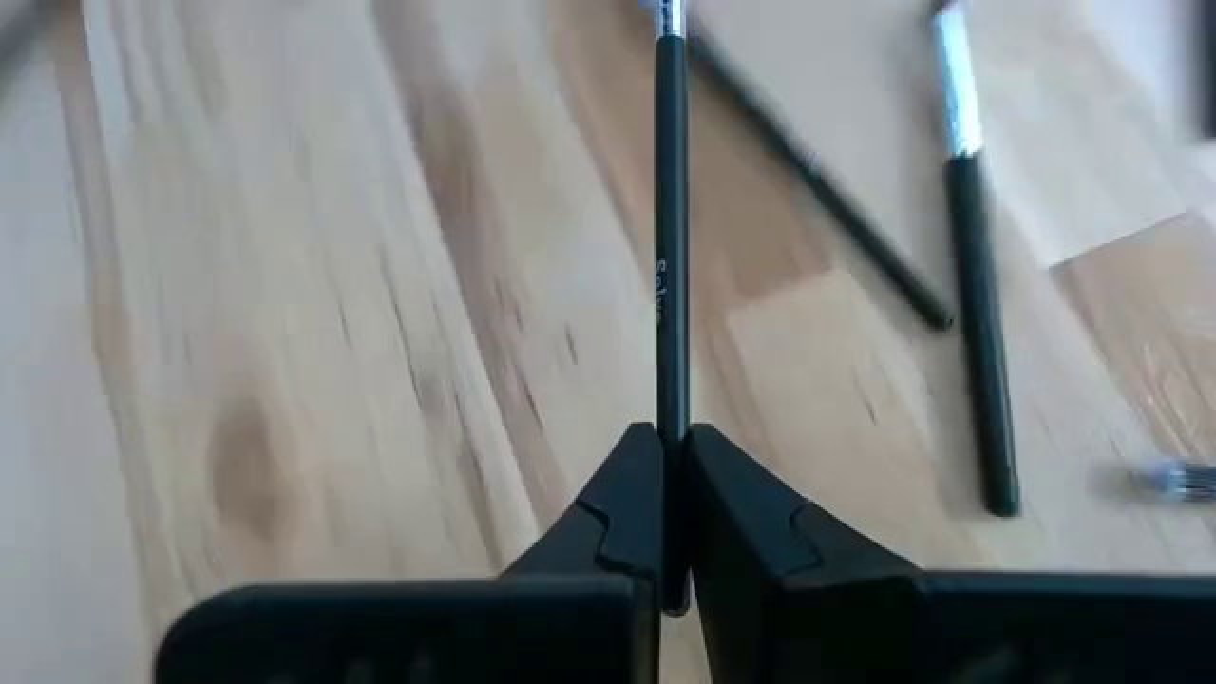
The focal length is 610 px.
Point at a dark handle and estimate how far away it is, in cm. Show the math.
Position in the image: (964, 177)
Opposite edges: (964, 159), (1003, 516)
Size in the image = sqrt((1003 - 964)^2 + (516 - 159)^2) = 359 px
Real size ≈ 8.2 cm
Depth = focal length * real size / size in the image = 610 * 8.2 / 359 = 13.9 cm
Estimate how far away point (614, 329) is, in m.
0.149
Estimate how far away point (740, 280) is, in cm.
14.9
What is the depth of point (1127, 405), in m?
0.132
